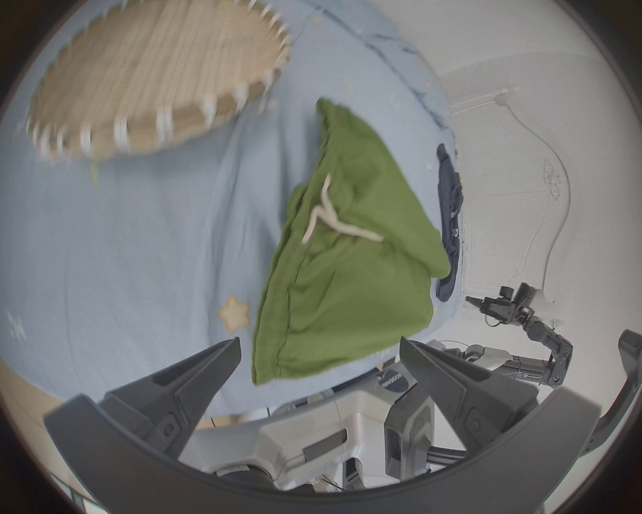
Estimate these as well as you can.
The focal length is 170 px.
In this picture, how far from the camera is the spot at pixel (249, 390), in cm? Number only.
16.5

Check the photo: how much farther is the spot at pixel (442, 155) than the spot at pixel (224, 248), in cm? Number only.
38.7

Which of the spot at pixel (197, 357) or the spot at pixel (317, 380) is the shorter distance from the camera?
spot at pixel (197, 357)

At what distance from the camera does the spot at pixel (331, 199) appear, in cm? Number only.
18.5

